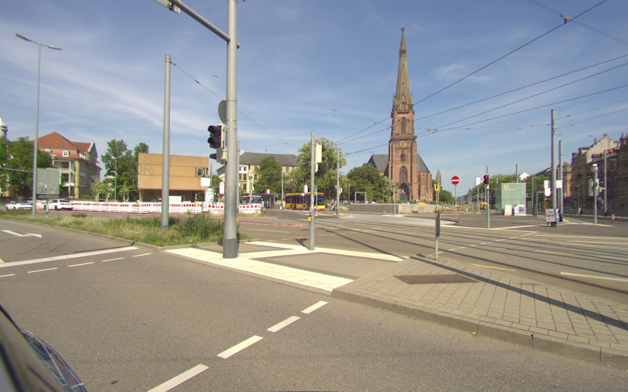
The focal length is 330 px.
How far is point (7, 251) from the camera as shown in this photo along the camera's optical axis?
9082 mm

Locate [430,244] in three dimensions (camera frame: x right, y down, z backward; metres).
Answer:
(4.28, 1.68, -11.46)

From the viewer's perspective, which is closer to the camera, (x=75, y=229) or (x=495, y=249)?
(x=495, y=249)

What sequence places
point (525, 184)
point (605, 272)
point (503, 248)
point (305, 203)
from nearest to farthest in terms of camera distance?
1. point (605, 272)
2. point (503, 248)
3. point (525, 184)
4. point (305, 203)

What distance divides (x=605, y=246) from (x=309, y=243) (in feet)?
33.7

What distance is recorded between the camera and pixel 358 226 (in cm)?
2018

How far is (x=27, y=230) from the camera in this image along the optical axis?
14.7m

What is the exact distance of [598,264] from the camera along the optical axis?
7.66 metres

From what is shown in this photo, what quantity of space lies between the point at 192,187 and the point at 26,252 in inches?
1528

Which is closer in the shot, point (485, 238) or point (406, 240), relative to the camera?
point (406, 240)

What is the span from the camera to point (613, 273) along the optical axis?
6.65 m

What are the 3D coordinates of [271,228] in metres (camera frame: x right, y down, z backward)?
(-2.09, 1.84, -18.29)

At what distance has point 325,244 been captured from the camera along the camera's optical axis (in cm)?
1140

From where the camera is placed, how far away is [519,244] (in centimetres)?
1160

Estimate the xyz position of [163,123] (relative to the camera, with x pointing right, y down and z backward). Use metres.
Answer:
(-5.89, -2.83, -13.21)

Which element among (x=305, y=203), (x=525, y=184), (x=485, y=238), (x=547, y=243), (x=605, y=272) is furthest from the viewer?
(x=305, y=203)

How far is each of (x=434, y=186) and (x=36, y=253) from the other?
1907 inches

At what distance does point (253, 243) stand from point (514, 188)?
139ft

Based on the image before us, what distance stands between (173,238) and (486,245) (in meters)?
10.5

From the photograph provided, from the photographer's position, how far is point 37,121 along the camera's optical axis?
22753 millimetres

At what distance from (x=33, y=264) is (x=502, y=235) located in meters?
17.0

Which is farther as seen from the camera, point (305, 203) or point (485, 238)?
point (305, 203)

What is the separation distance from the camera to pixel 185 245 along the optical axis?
31.5ft
